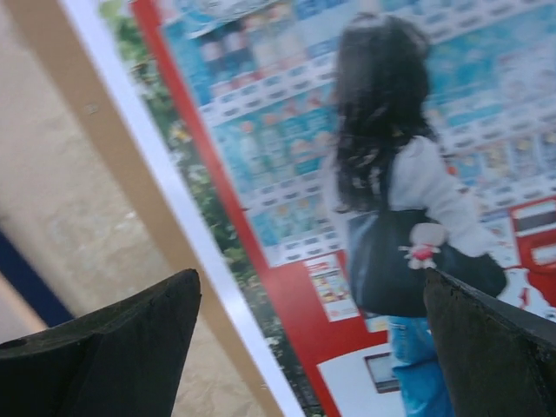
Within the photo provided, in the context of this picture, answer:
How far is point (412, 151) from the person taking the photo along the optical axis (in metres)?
0.174

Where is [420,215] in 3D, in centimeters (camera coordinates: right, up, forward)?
(7.2, -0.4, 18.5)

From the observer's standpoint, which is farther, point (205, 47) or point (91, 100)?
point (91, 100)

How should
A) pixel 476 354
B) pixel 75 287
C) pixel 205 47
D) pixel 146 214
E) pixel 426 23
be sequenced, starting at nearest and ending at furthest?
pixel 476 354 < pixel 426 23 < pixel 205 47 < pixel 146 214 < pixel 75 287

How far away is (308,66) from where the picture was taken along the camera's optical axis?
17.1cm

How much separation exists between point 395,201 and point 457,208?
3.0 centimetres

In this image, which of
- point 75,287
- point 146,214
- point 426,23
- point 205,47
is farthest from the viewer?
point 75,287

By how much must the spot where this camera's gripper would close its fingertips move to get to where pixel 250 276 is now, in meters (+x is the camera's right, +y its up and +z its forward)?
(-0.029, -0.012, 0.077)

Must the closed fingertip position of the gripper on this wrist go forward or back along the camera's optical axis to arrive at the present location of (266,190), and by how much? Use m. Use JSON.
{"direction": "forward", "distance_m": 0.053}

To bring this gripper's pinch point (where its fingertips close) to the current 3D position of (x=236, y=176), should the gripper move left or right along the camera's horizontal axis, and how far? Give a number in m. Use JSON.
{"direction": "left", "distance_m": 0.034}

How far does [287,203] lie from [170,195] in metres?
0.067

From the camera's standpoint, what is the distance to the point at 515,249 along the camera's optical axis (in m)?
0.179

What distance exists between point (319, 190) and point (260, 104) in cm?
5.1

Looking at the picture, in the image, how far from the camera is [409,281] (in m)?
0.200

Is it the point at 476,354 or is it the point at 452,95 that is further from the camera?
the point at 452,95

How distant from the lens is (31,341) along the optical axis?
0.083m

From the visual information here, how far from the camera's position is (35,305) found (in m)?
0.281

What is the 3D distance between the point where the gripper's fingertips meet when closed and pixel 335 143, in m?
0.070

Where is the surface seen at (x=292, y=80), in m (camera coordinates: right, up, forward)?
(0.007, 0.059, 0.175)

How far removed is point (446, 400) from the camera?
225 mm

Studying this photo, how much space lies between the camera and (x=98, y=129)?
211 millimetres

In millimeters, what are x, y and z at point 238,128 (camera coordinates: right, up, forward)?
(-19, 40, 190)

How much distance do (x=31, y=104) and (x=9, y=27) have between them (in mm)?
38

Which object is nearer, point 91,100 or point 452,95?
point 452,95

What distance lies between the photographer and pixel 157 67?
188mm

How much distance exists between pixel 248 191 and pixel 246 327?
0.302 feet

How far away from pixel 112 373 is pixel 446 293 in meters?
0.096
